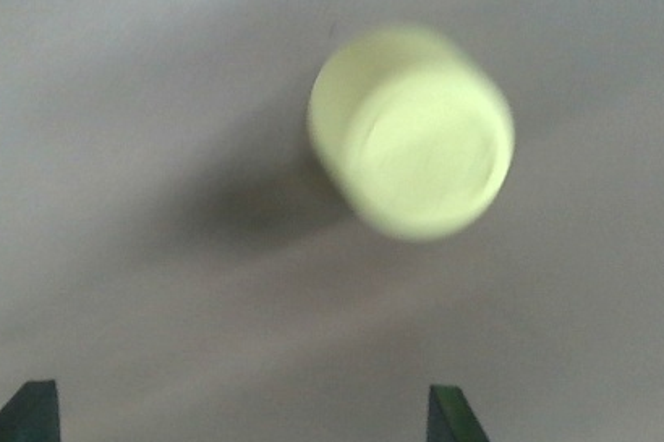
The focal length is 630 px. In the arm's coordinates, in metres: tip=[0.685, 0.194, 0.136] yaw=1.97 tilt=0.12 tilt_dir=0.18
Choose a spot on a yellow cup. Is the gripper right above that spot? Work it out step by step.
Yellow cup: at (410, 127)
Spot straight below the gripper: (272, 227)
Gap right in the picture ≈ 0.049 m
Gap up in the picture ≈ 0.062 m
Picture right, in the arm's axes = (cos(yaw), sin(yaw)) = (cos(1.97), sin(1.97)) = (-0.389, 0.921)
Picture up, in the arm's axes = (-sin(yaw), cos(yaw)) = (-0.921, -0.389)
Move = gap right × picture right + gap up × picture up = 0.049 × (-0.389, 0.921) + 0.062 × (-0.921, -0.389) = (-0.076, 0.021) m
Goal = tip + move = (0.685, 0.194) + (-0.076, 0.021) = (0.609, 0.215) m
Distance to move = √((-0.076)² + 0.021²) = 0.079 m
Lined up (within 0.02 m)? 0.079 ≥ 0.02, so no
